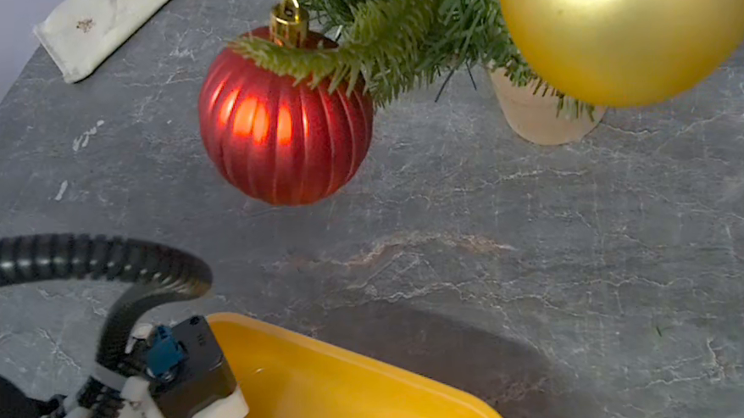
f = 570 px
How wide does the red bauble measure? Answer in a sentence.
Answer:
The breadth of the red bauble is about 3.8 cm.
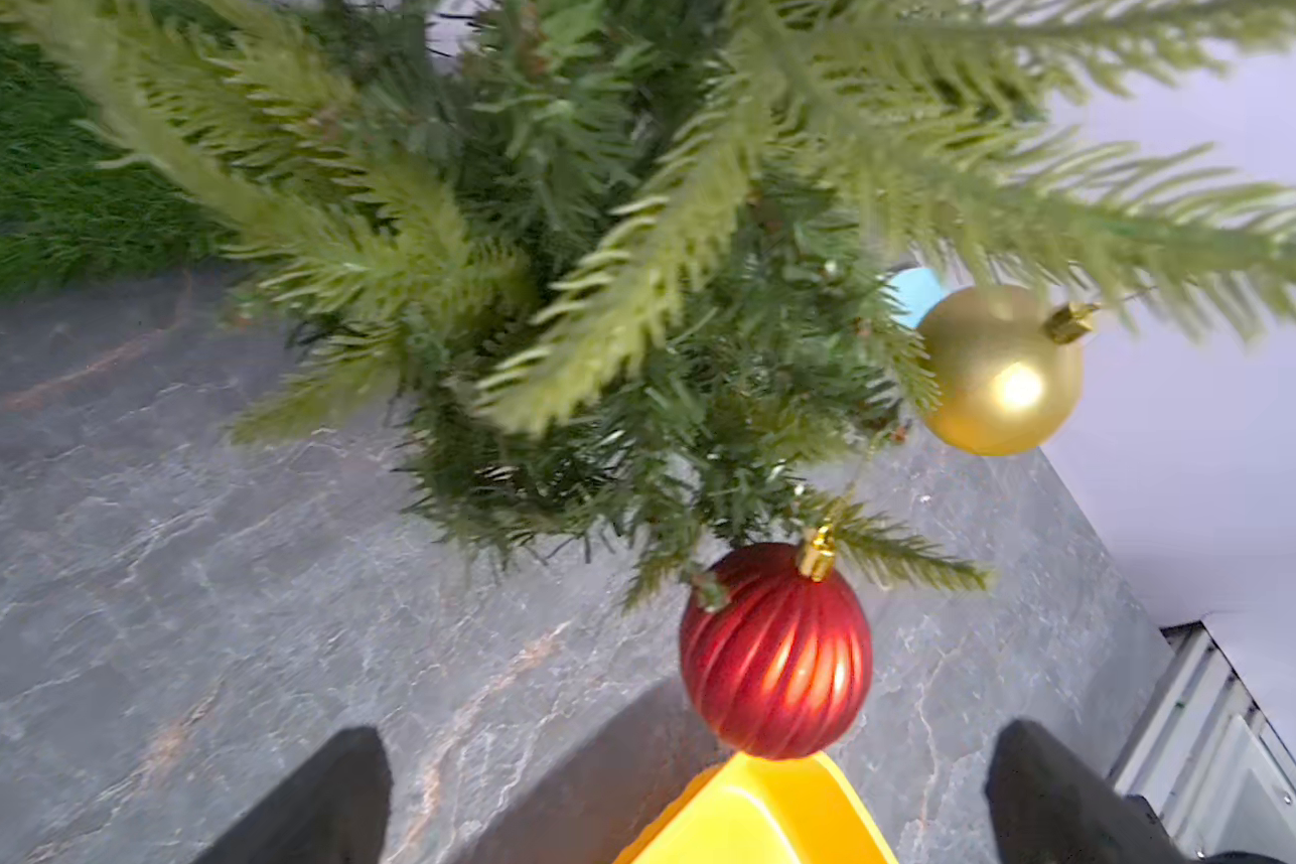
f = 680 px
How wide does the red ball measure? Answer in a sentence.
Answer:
The breadth of the red ball is about 5.3 cm.
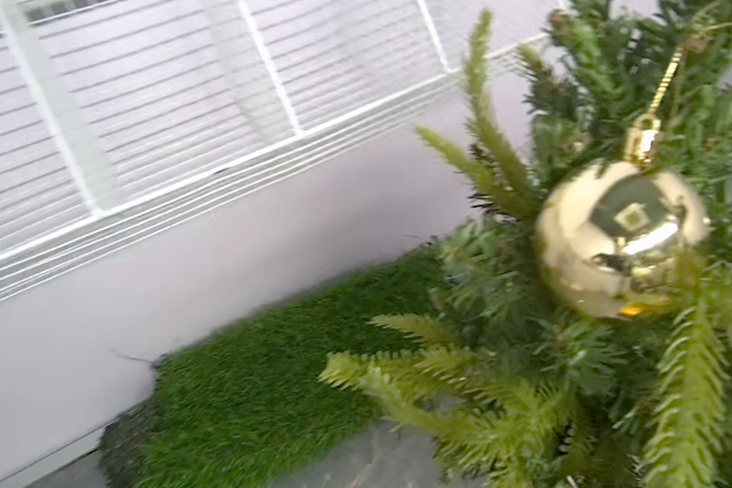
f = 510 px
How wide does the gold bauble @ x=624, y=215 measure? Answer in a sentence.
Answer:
The breadth of the gold bauble @ x=624, y=215 is about 4.7 cm.
